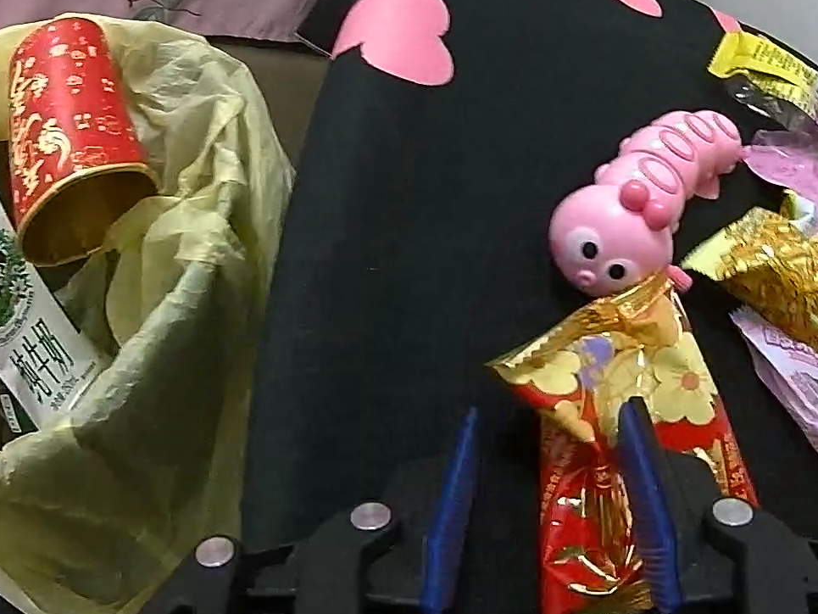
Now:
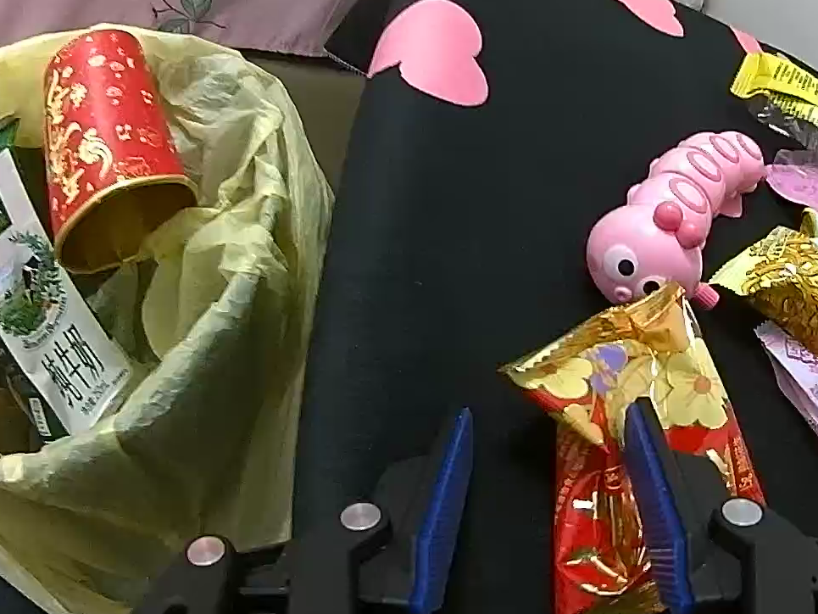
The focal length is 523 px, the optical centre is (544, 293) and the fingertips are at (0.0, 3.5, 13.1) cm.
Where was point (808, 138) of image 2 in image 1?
[788, 119]
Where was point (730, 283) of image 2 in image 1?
[703, 267]
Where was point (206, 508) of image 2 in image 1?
[176, 502]
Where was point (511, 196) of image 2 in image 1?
[473, 177]
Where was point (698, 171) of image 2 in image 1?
[671, 151]
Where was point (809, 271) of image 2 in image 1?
[787, 254]
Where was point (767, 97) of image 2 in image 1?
[746, 76]
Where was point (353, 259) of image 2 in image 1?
[307, 245]
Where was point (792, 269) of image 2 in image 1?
[769, 252]
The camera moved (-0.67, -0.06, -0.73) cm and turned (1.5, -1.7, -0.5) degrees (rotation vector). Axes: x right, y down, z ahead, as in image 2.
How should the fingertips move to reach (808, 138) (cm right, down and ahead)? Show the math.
In image 1: (788, 119)
Lens distortion: too large to triangulate
Estimated depth ≈ 26.4 cm
Right of the camera ≈ 15.2 cm
Down from the camera ≈ -8.9 cm
From the fingertips = (right, down, depth) - fingertips = (15.2, -8.9, 26.4) - (0.0, 3.5, 13.1) = (15.2, -12.4, 13.3) cm
Between the fingers? no
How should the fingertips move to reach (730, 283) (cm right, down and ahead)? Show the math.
In image 1: (703, 267)
Lens distortion: too large to triangulate
Estimated depth ≈ 17.8 cm
Right of the camera ≈ 6.6 cm
Down from the camera ≈ -0.3 cm
From the fingertips = (right, down, depth) - fingertips = (6.6, -0.3, 17.8) - (0.0, 3.5, 13.1) = (6.6, -3.8, 4.7) cm
Between the fingers? no
